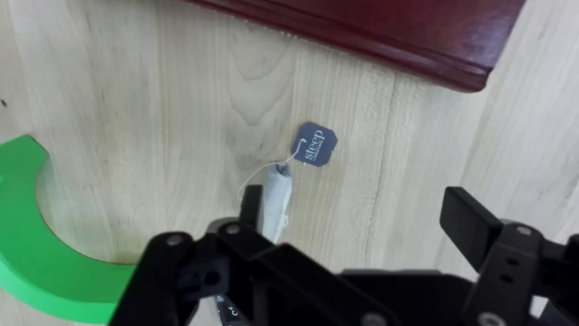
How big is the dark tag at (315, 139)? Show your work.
Actual span ~ 2.7 cm
Edges: (307, 162), (321, 126)
Span in the image = sqrt((321 - 307)**2 + (162 - 126)**2) = 39 px
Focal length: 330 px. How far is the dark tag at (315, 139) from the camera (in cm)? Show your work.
Depth = focal length * actual span / span in the image = 330 * 2.7 / 39 = 22.8 cm
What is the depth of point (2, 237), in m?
0.209
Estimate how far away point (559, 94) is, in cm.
21.7
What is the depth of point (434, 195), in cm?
24.3
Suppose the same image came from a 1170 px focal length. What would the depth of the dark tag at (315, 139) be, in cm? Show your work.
Depth = focal length * actual span / span in the image = 1170 * 2.7 / 39 = 81.0 cm
